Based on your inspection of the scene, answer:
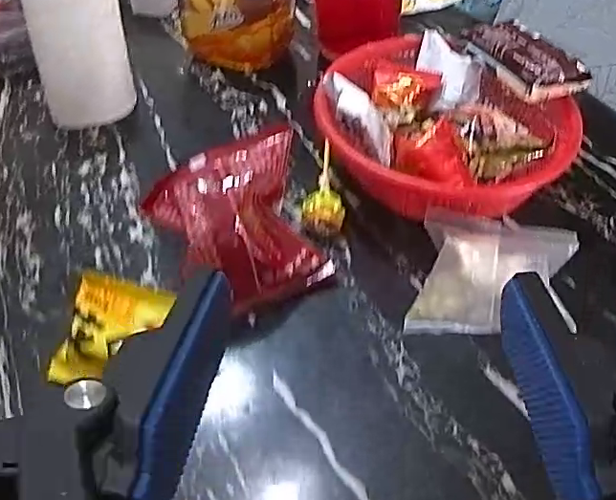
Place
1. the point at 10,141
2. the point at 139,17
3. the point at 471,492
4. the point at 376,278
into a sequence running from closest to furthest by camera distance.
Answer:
the point at 471,492, the point at 376,278, the point at 10,141, the point at 139,17

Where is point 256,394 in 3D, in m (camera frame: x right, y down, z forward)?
(-0.027, 0.075, 0.297)

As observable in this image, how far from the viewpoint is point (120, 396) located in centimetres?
8.4

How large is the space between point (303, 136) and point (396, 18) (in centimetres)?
14.3

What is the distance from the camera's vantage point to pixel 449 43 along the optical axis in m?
0.404

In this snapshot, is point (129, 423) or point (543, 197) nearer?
point (129, 423)

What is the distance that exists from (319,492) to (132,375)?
19.9 cm

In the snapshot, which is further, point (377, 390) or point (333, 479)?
point (377, 390)

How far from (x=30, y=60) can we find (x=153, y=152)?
8.01 inches

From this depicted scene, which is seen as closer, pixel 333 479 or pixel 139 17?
pixel 333 479

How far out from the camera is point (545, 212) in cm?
37.5

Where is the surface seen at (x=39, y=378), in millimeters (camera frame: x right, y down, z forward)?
(-148, 76, 298)

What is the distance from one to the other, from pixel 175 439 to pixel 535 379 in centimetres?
5.8

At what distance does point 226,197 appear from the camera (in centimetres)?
29.7

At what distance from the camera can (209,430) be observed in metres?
0.283

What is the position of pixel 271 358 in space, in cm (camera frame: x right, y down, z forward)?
(-2.0, 5.9, 31.0)

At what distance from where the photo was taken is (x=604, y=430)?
2.81 inches

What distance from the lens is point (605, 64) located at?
0.645 m

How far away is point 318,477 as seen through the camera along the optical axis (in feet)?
0.872

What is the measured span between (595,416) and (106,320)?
0.254 meters

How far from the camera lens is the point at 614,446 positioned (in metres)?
0.069

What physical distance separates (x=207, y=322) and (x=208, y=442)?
0.194 metres

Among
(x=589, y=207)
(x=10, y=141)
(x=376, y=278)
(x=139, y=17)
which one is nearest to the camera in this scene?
(x=376, y=278)
